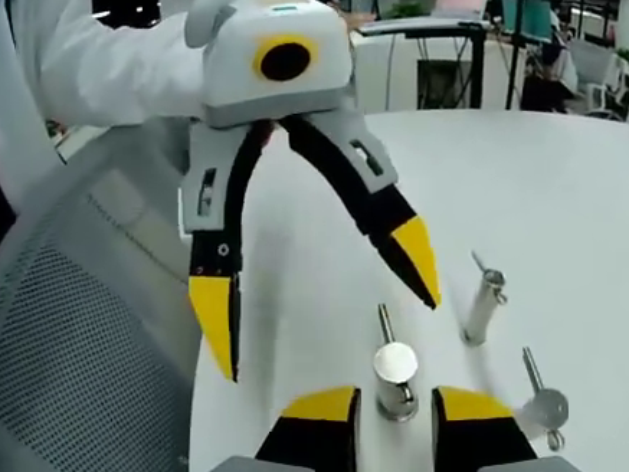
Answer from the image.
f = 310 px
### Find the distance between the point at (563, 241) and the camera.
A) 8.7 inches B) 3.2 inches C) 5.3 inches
A) 8.7 inches

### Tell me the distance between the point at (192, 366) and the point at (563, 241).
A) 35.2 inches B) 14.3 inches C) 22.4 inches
B) 14.3 inches

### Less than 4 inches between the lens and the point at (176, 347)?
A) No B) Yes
A) No

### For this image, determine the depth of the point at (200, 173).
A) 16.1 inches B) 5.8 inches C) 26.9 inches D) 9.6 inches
B) 5.8 inches

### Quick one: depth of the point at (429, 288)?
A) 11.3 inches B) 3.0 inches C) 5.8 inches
C) 5.8 inches

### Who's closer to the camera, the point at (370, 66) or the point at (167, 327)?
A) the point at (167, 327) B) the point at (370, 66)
A) the point at (167, 327)

